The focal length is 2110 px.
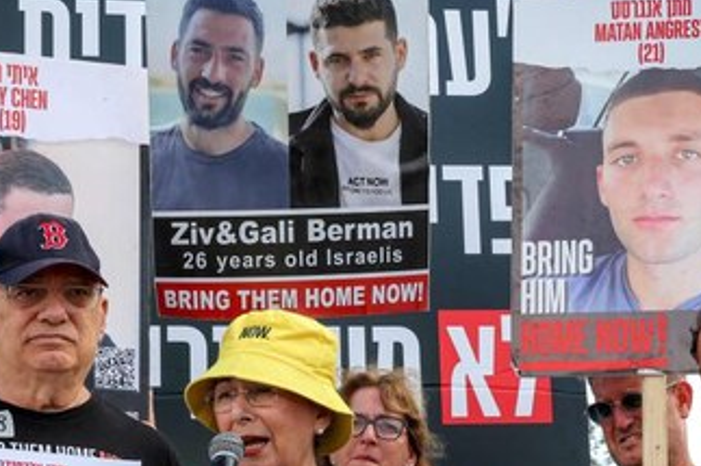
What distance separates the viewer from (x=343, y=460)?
17.1 feet

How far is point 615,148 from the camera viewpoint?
5263 millimetres

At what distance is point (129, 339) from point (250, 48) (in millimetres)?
1000

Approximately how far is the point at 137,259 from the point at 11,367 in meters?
1.08

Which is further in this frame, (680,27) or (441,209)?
(441,209)

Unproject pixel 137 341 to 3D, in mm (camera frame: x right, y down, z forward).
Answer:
(-500, 256, 4997)

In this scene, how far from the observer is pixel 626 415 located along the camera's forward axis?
201 inches

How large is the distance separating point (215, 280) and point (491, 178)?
2.04m

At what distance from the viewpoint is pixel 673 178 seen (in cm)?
524

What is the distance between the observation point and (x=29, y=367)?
13.4 feet

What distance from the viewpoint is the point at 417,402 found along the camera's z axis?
531 centimetres

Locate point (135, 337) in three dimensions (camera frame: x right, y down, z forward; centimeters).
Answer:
(-51, 25, 500)

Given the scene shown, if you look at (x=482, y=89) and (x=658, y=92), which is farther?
(x=482, y=89)

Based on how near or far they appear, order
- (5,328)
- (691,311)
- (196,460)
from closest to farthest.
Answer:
1. (5,328)
2. (691,311)
3. (196,460)

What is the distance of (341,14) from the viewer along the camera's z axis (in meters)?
5.60

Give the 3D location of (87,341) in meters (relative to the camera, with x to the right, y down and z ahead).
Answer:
(-0.51, 0.21, 4.17)

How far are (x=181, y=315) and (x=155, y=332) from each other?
1.43 meters

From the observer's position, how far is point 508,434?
7007mm

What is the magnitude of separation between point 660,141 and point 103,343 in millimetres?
1480

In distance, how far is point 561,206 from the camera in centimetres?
521

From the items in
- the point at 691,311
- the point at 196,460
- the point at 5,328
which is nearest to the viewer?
the point at 5,328

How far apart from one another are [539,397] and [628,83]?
194 centimetres

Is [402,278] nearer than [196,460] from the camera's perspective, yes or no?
Yes
